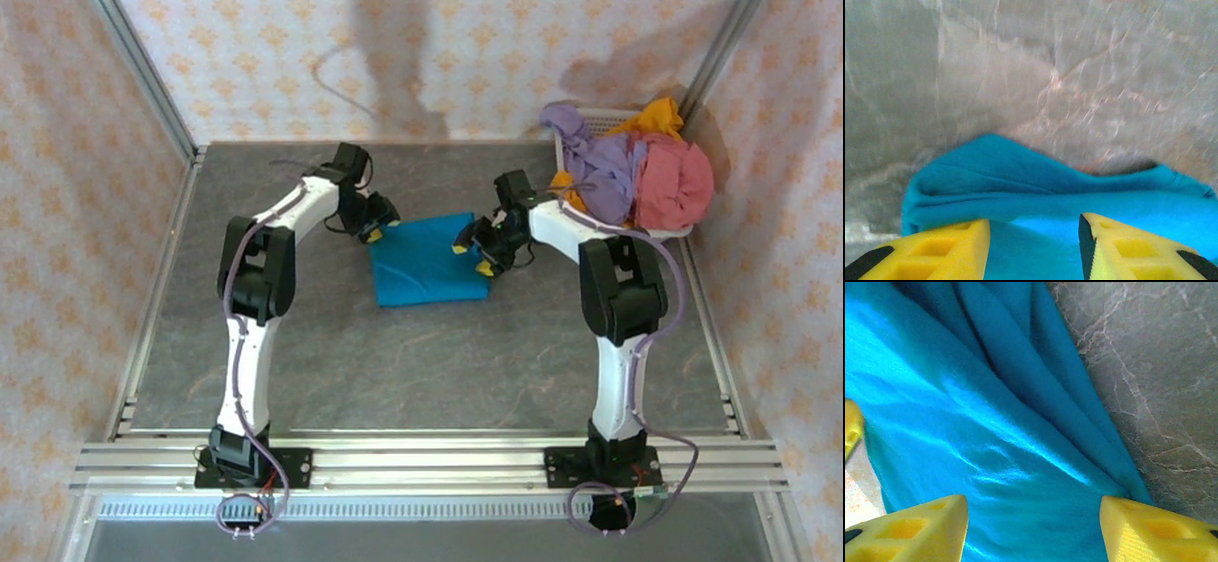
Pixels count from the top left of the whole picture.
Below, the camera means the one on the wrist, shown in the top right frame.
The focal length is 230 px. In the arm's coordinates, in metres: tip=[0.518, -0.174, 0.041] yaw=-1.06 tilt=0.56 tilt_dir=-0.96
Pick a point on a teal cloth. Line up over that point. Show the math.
Teal cloth: pixel (1037, 186)
Going straight down, the gripper lands at: (1023, 215)
Offset right in the picture ≈ 0.013 m
Offset up in the picture ≈ 0.005 m
Picture right, in the arm's axes = (cos(yaw), sin(yaw)) = (cos(-1.06), sin(-1.06)) = (0.489, -0.872)
Picture up, in the arm's axes = (-sin(yaw), cos(yaw)) = (0.872, 0.489)
Move = offset right · picture right + offset up · picture up = 0.013 · (0.489, -0.872) + 0.005 · (0.872, 0.489) = (0.011, -0.009) m
New position = tip + move = (0.518, -0.174) + (0.011, -0.009) = (0.529, -0.183) m
Distance to move = √(0.011² + (-0.009)²) = 0.014 m
Lined up before moving (within 0.02 m)? 0.014 < 0.02, so yes
